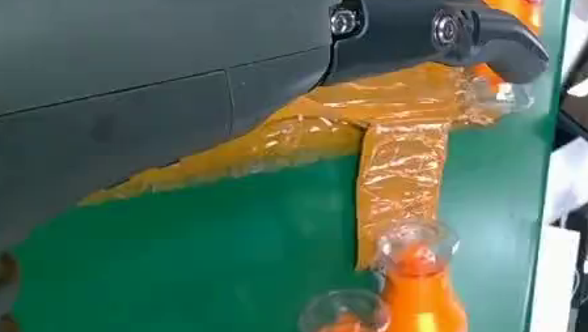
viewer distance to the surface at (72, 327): 27.4 centimeters.
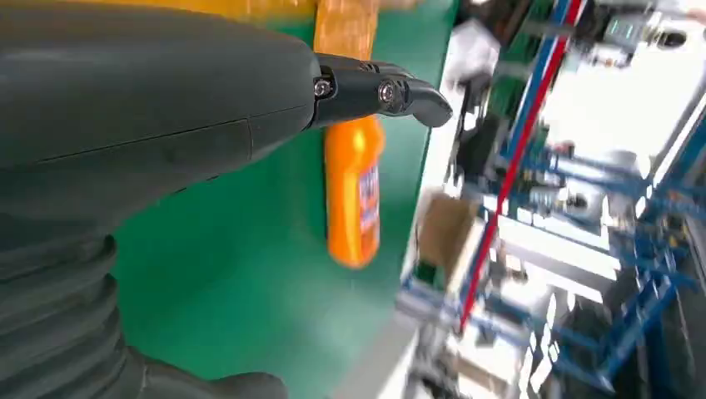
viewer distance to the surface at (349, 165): 43.4 centimeters.
